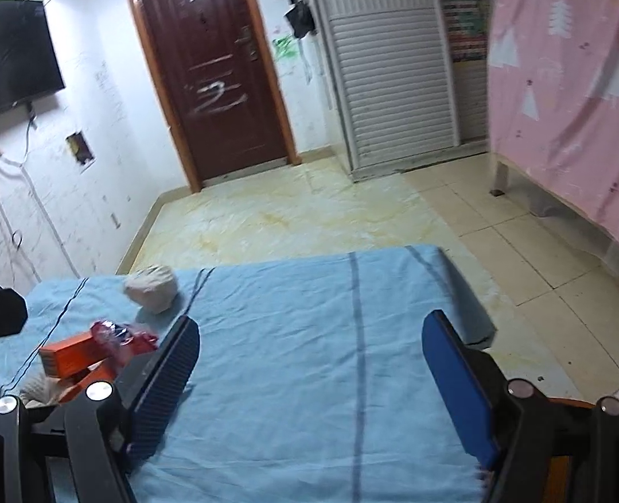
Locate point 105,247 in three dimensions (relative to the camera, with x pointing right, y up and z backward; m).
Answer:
(-1.144, 0.009, -1.742)

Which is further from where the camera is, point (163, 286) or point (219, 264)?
point (219, 264)

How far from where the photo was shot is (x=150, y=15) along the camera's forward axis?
195.2cm

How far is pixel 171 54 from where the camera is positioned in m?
2.161

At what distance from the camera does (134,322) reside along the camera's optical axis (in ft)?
1.097

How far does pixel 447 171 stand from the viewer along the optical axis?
6.796 feet

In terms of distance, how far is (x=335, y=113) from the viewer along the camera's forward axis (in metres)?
2.085

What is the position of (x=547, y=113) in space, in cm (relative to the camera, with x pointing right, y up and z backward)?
(98.7, 55.3, -113.2)

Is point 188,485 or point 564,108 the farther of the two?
point 564,108

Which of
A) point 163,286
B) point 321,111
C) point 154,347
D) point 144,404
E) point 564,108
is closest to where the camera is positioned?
point 144,404

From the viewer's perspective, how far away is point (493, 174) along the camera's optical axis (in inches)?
66.15

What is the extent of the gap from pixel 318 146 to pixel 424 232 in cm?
138.3

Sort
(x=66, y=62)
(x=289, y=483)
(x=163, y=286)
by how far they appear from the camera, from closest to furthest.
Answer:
(x=289, y=483) → (x=163, y=286) → (x=66, y=62)

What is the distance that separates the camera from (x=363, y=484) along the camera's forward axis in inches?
6.65

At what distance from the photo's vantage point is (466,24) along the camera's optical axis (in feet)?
5.728

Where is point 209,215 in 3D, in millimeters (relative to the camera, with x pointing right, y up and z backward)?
(-678, 239, -2322)

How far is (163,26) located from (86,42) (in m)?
0.603

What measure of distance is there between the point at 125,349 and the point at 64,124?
6.073ft

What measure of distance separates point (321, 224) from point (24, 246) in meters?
1.479

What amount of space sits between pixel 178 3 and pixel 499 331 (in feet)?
9.047

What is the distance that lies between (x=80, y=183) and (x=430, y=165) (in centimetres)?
215.0

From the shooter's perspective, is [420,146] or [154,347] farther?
[420,146]

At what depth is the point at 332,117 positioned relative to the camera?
7.221 ft
